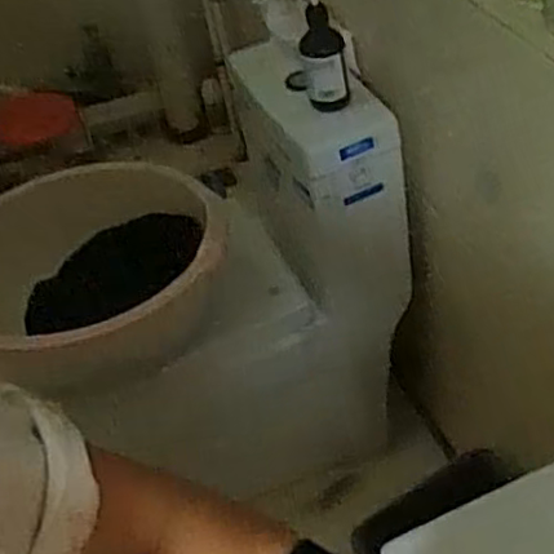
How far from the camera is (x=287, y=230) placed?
123.4 cm

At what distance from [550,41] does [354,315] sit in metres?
0.588

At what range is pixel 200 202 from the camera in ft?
4.087

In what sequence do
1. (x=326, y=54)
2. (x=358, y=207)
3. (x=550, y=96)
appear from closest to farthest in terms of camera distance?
(x=550, y=96) → (x=326, y=54) → (x=358, y=207)

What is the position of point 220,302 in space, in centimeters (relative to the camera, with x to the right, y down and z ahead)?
(-8.4, 3.9, 128.9)

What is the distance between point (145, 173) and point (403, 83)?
41.8 centimetres

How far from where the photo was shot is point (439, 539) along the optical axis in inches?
25.89

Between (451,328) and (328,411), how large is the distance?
25.7 centimetres

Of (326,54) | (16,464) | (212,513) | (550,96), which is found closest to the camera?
(16,464)

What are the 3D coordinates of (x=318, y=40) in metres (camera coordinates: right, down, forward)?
(0.055, -0.314, 1.067)

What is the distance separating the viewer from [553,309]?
112.1 cm

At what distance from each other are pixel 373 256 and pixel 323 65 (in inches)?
11.95

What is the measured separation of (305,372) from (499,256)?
1.197ft

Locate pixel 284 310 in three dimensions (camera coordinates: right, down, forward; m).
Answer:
(0.015, 0.051, 1.282)

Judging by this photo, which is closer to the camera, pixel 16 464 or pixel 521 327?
pixel 16 464

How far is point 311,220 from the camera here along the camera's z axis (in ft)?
3.970

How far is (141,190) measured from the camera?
1273mm

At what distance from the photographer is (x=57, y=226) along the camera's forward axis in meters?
1.280

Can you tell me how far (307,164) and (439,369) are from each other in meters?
0.449

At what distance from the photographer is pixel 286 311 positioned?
4.205ft

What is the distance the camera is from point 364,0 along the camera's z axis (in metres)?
1.084

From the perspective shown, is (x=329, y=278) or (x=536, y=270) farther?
(x=329, y=278)

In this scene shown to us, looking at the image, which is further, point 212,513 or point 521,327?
point 521,327
